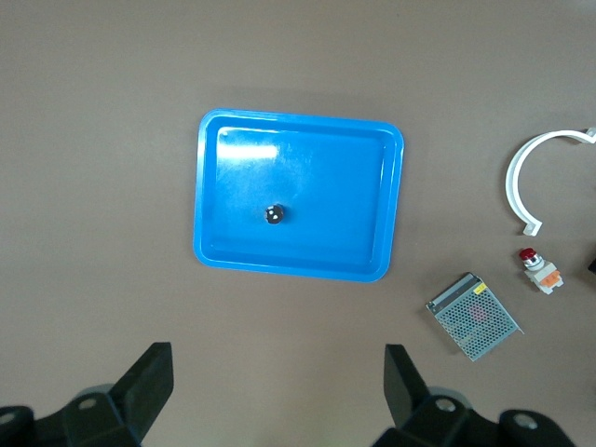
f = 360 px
The width of the blue tray at (326, 174) is 0.333 m.
